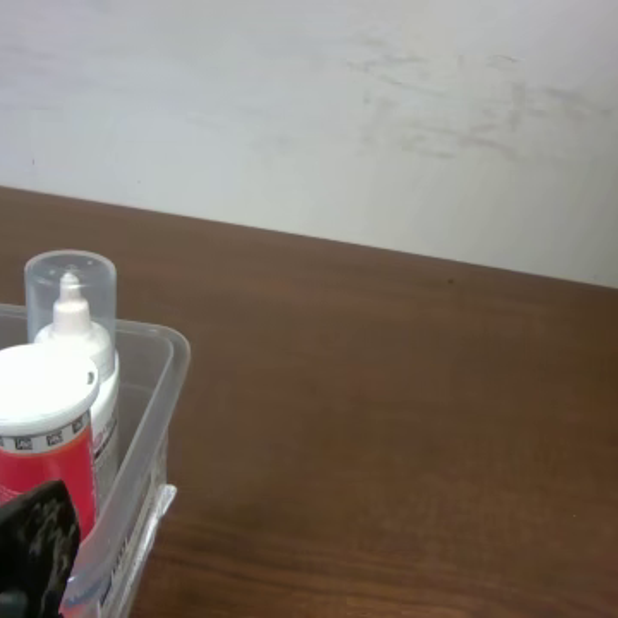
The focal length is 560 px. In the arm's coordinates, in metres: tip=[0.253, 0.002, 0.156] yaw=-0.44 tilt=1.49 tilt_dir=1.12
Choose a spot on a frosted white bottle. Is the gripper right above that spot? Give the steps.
Frosted white bottle: at (78, 333)
Going straight down, the gripper lands: below the image
Gap right in the image ≈ -0.091 m
Gap up in the image ≈ 0.105 m
Image right, in the arm's axes = (cos(yaw), sin(yaw)) = (cos(-0.44), sin(-0.44)) = (0.905, -0.426)
Image up, in the arm's axes = (-sin(yaw), cos(yaw)) = (0.426, 0.905)
Move = gap right × image right + gap up × image up = -0.091 × (0.905, -0.426) + 0.105 × (0.426, 0.905) = (-0.038, 0.134) m
Target = tip + move = (0.253, 0.002) + (-0.038, 0.134) = (0.215, 0.136) m
Distance to move = √((-0.038)² + 0.134²) = 0.139 m
Lined up (within 0.02 m)? 0.139 ≥ 0.02, so no
